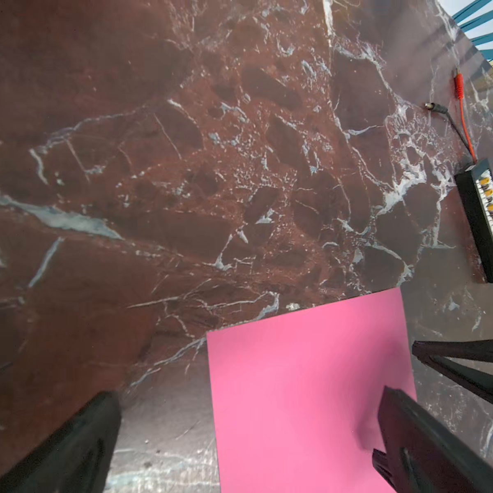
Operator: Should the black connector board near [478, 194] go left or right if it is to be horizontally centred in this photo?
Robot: left
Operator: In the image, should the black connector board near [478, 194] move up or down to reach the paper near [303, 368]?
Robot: down
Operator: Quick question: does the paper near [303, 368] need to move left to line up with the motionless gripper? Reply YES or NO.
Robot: YES
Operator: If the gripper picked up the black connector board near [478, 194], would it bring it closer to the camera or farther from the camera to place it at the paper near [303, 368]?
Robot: closer
